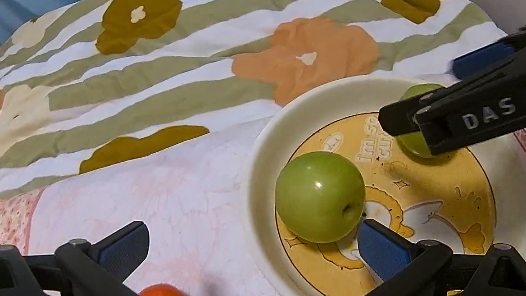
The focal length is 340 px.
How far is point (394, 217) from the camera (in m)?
0.208
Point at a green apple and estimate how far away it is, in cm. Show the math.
Pixel: (320, 192)
Edge pixels: (320, 151), (320, 243)
Span in the image = 243 - 151 = 92 px
True span ≈ 5.3 cm
Distance = focal length · true span / span in the image = 340 · 5.3 / 92 = 19.6 cm
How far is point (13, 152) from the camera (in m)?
0.622
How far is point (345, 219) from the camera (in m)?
0.182
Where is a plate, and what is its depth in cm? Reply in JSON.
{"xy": [470, 202], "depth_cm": 19.9}
